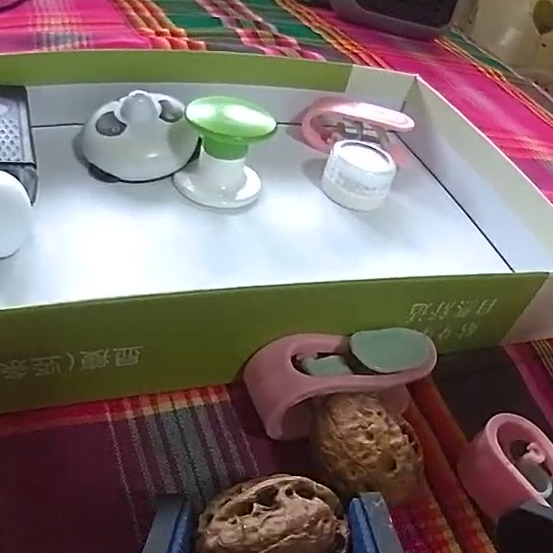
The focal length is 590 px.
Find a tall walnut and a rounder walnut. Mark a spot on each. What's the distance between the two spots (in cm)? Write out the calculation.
Tall walnut: pixel (366, 453), depth ~ 12.0 cm
Rounder walnut: pixel (271, 548), depth ~ 10.2 cm
Offset in the image plane ~ 2.5 cm
Depth offset = 12.0 - 10.2 = 1.8 cm
Total distance = sqrt(offset in the image plane**2 + depth offset**2) = sqrt(2.5**2 + 1.8**2) = 3.1 cm
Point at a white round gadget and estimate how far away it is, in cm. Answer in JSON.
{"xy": [134, 136], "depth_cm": 19.7}
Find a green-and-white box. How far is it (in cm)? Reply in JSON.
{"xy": [176, 344], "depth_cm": 13.4}
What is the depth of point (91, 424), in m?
0.139
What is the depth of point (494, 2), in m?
0.636
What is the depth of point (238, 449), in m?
0.144
